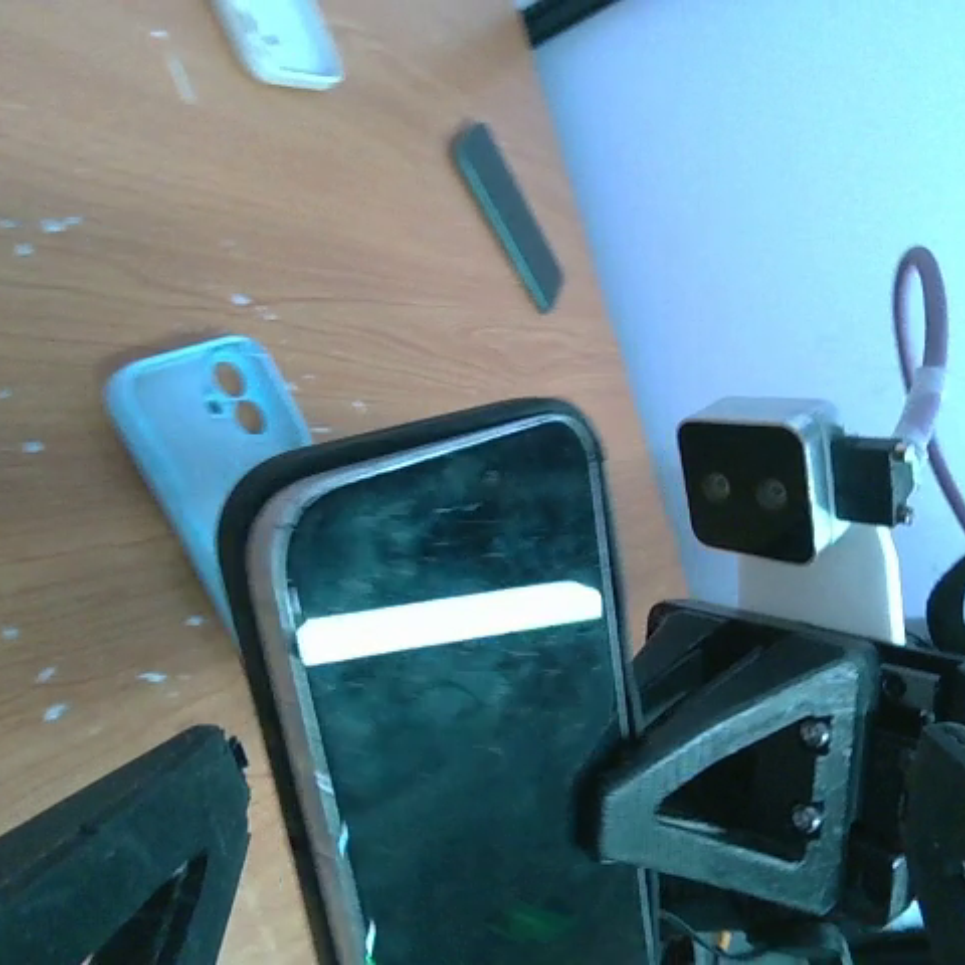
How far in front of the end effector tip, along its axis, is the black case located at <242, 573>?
2.6 cm

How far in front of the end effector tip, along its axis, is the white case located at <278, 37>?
40.2 cm

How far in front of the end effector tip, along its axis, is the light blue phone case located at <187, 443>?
20.4 cm

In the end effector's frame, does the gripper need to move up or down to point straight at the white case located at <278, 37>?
up

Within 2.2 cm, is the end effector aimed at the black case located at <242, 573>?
no

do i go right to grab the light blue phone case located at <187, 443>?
no

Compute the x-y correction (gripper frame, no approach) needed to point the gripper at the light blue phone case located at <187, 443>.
left by 14.6 cm and down by 3.9 cm

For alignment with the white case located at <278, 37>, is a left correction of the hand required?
yes

